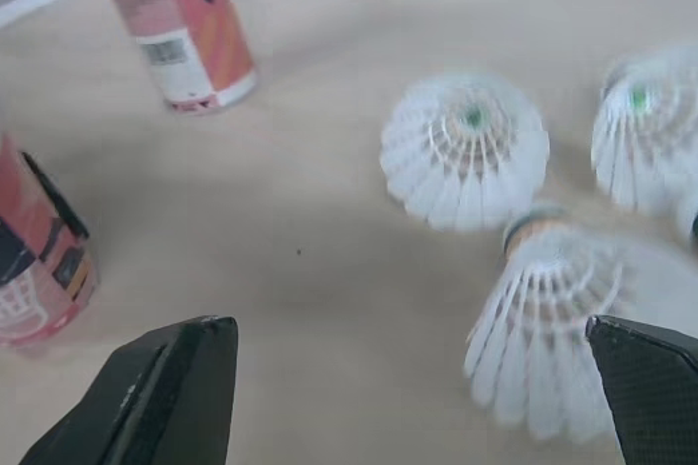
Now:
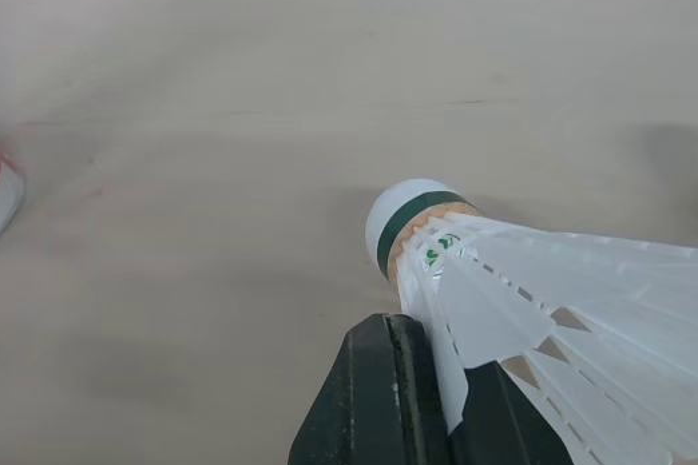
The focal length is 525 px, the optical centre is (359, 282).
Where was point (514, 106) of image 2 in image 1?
[522, 73]
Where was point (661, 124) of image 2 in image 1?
[595, 89]
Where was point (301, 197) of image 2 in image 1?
[390, 96]
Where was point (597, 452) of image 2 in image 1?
[467, 177]
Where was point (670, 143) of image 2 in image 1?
[594, 97]
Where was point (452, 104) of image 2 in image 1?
[489, 69]
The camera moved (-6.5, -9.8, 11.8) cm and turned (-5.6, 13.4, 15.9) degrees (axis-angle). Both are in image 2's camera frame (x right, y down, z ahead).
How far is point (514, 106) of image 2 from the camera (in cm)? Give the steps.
In image 1: (522, 73)
Lens distortion: small
Without the rotation = (522, 73) rotated by (5.6, -13.4, -15.9) degrees = (330, -2)
Shift in x = 330 − 514 = -184 px
Pixels from centre = 330 − 359 = -29 px
Depth = (focal length × move right − pixels from centre × move ahead) / shift = (525 × (-6.5) − (-29) × 11.8) / (-184) = (-3412.5 − (-342.2)) / (-184) = -3070.3 / (-184) = 16.7 cm
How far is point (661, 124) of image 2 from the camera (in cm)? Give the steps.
In image 1: (595, 89)
Lens distortion: small
Without the rotation = (595, 89) rotated by (5.6, -13.4, -15.9) degrees = (402, 2)
Shift in x = 402 − 661 = -259 px
Pixels from centre = 402 − 359 = 43 px
Depth = (focal length × move right − pixels from centre × move ahead) / shift = (525 × (-6.5) − 43 × 11.8) / (-259) = (-3412.5 − 507.4) / (-259) = -3919.9 / (-259) = 15.1 cm
